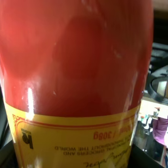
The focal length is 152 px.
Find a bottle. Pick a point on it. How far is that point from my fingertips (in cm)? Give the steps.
Where the fingertips would meet: at (71, 139), depth ≈ 9.5 cm
Bottle: at (73, 70), depth ≈ 5.8 cm
Ahead = object depth − fingertip depth = 5.8 − 9.5 = -3.7 cm
Right of the fingertips ≈ 0.1 cm
Down from the fingertips ≈ -4.0 cm
Distance = √(ahead² + right² + down²) = √((-3.7)² + 0.1² + (-4.0)²) = 5.4 cm
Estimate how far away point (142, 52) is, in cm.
6.6
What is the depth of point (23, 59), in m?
0.06
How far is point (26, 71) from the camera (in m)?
0.06
